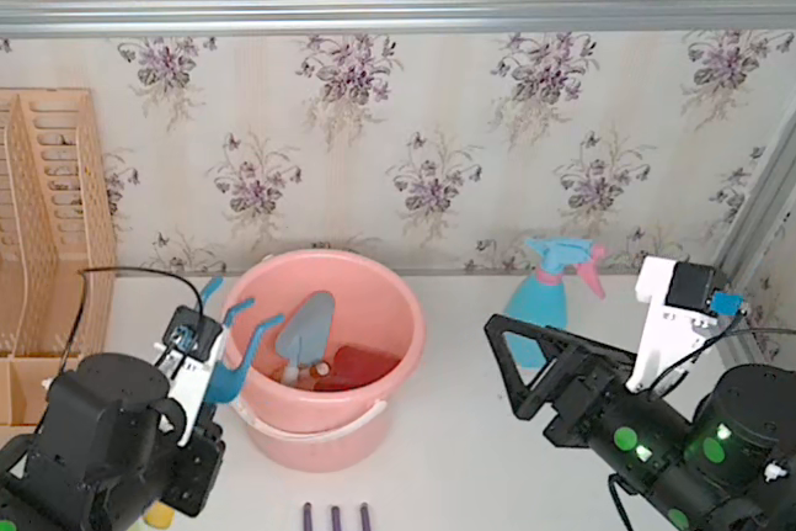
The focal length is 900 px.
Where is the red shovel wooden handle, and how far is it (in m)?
(351, 366), 0.996 m
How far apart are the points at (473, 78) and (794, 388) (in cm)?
66.4
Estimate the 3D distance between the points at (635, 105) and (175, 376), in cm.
76.7
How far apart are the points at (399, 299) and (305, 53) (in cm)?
31.6
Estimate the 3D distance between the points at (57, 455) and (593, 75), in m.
0.834
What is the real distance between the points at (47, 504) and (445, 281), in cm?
81.9
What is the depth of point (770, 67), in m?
1.041
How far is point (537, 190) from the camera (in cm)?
118.0
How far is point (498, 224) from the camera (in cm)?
121.6
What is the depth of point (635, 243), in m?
1.254
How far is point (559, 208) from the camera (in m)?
1.202
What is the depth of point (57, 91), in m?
1.048
